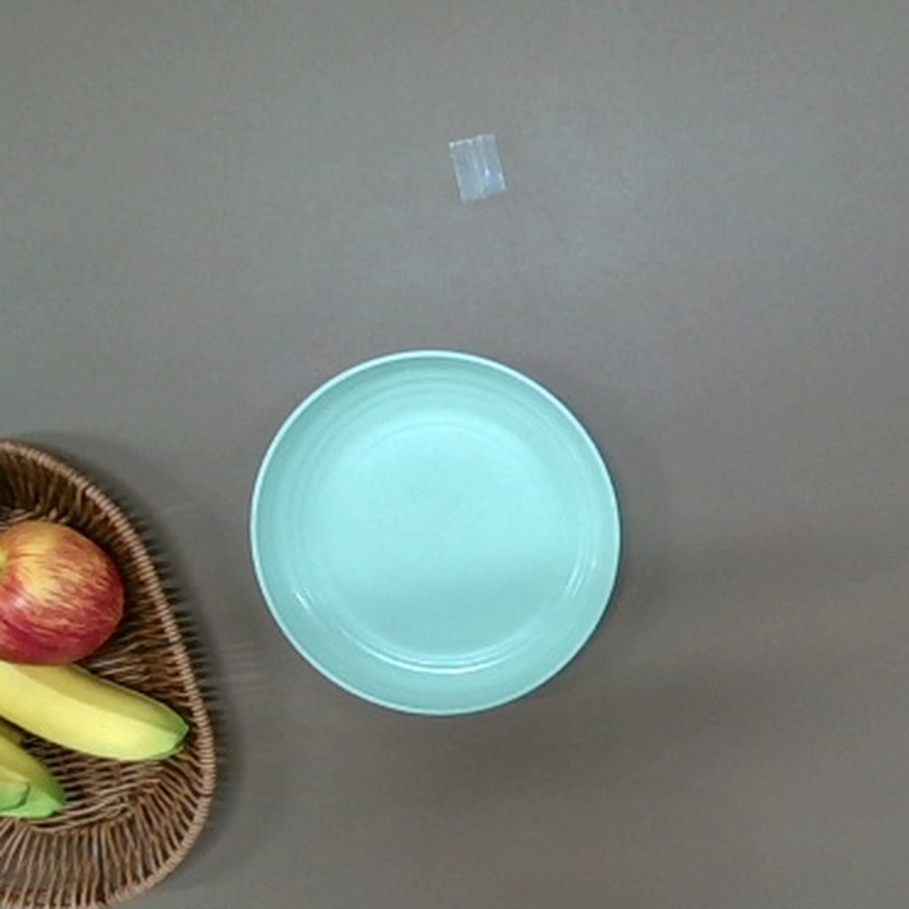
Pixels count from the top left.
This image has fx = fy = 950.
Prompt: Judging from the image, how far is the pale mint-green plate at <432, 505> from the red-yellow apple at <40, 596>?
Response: A straight line from the pale mint-green plate at <432, 505> to the red-yellow apple at <40, 596> would be 7.9 inches long.

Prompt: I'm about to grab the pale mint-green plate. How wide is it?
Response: From the image, the width of the pale mint-green plate is estimated at 7.7 inches.

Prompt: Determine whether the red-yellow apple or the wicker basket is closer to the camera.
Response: Of the two, the red-yellow apple and the wicker basket, the one nearest the camera is the red-yellow apple.

